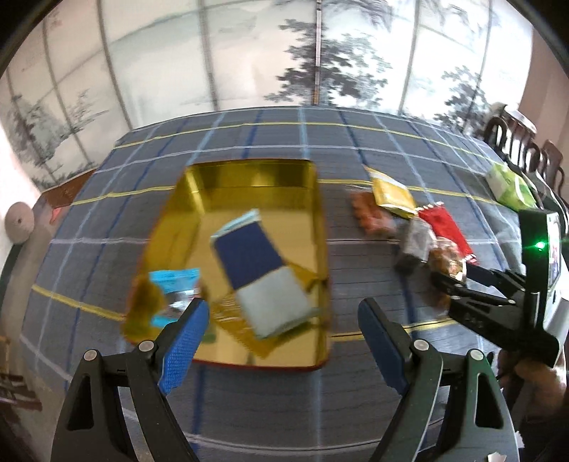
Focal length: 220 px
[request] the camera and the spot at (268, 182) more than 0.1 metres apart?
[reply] Yes.
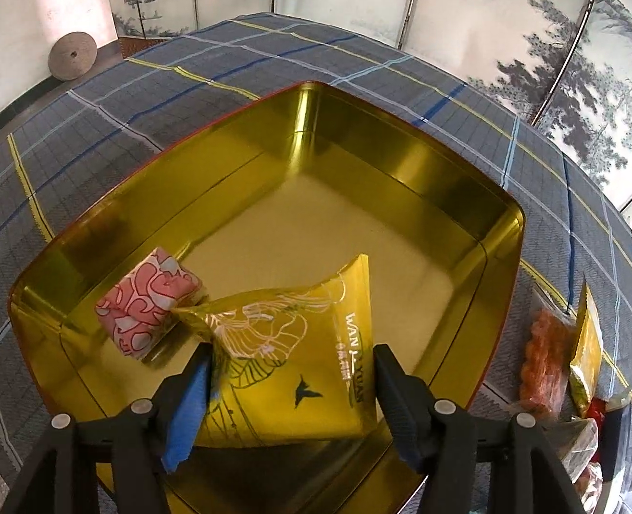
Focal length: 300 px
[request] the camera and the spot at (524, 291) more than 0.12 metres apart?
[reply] Yes.
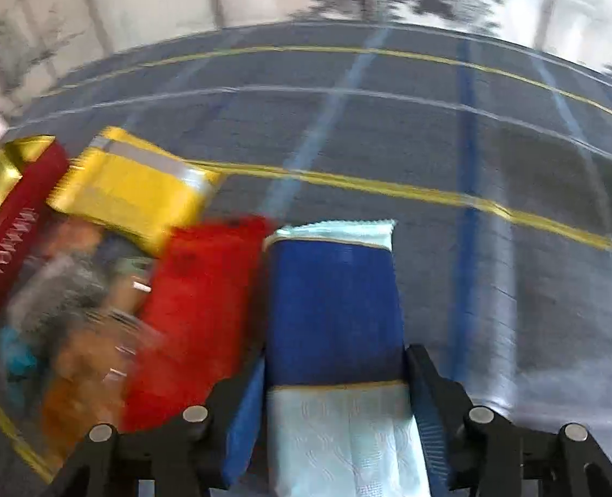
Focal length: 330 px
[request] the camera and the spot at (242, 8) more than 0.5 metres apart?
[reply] Yes.
